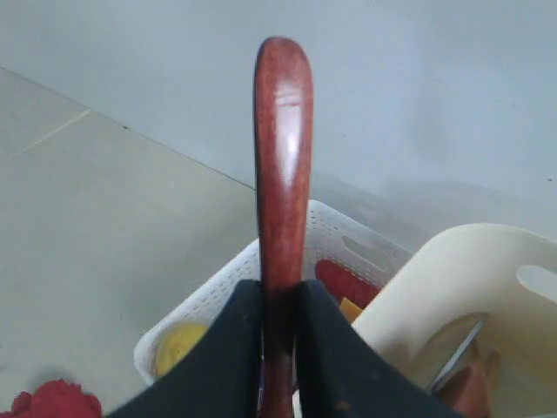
- pixel x=468, y=331 camera distance: 34.7cm
- depth separation pixel x=79, y=318 to pixel x=101, y=192: 16.9cm
- lens-to-pixel x=70, y=396 distance: 41.3cm
- shallower of the bin at pixel x=452, y=279 and pixel x=84, y=81: the bin at pixel x=452, y=279
- pixel x=67, y=17 depth estimate: 66.1cm
- viewer distance to pixel x=179, y=39: 49.6cm
